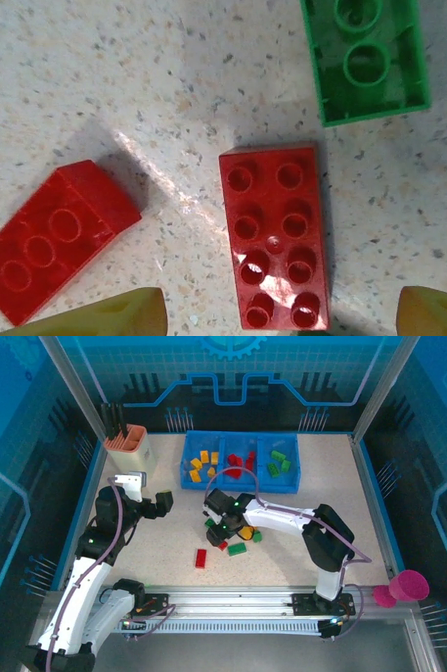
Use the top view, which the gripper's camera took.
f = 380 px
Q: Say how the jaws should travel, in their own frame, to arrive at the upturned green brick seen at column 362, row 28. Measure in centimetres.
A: 2.3cm to the right / 5.9cm up / 4.6cm forward.
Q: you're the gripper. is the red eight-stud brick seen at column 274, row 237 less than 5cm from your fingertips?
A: Yes.
